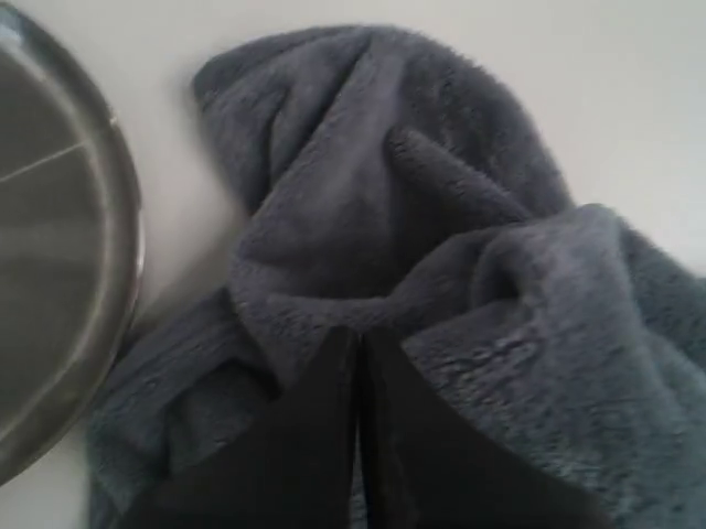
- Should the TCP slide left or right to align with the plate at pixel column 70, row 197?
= left
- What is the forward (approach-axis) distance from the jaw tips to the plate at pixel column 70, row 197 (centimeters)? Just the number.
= 14.2
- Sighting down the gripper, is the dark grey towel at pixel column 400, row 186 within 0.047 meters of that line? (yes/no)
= Yes.
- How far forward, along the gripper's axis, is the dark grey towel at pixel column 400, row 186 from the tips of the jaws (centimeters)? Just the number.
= 13.6
